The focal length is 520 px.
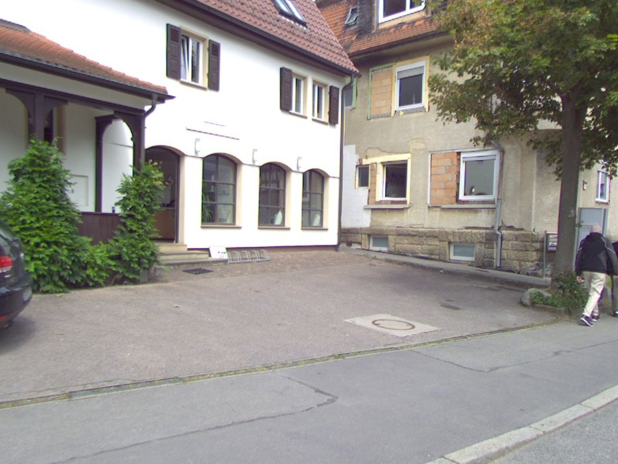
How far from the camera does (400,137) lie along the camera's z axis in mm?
19411

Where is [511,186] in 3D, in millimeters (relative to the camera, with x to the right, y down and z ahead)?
(6324, -1361, 16604)

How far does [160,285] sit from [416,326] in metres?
4.49

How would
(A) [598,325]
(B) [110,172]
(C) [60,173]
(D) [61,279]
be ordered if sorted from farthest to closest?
(B) [110,172]
(C) [60,173]
(A) [598,325]
(D) [61,279]

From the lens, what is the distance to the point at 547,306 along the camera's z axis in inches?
393

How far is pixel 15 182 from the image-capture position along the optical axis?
791 centimetres

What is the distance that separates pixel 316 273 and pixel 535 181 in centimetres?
811

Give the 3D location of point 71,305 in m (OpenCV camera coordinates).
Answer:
(-3.35, 0.99, 7.29)

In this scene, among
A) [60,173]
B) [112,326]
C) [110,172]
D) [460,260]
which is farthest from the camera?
[460,260]

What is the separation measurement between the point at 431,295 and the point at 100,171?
715 centimetres

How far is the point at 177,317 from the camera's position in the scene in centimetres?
721

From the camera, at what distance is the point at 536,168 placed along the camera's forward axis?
16.1 meters

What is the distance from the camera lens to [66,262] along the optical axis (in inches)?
319

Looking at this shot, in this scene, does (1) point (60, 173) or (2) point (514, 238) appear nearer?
(1) point (60, 173)

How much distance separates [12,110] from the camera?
9.33 metres

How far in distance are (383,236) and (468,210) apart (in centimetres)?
371

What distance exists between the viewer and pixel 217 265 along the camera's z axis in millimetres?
11931

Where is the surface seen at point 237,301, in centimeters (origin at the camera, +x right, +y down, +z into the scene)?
(-117, 110, 852)

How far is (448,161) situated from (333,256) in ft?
18.7

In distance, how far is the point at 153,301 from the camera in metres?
8.02

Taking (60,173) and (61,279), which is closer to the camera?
(61,279)

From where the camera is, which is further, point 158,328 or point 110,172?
point 110,172

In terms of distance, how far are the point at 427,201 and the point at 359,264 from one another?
211 inches
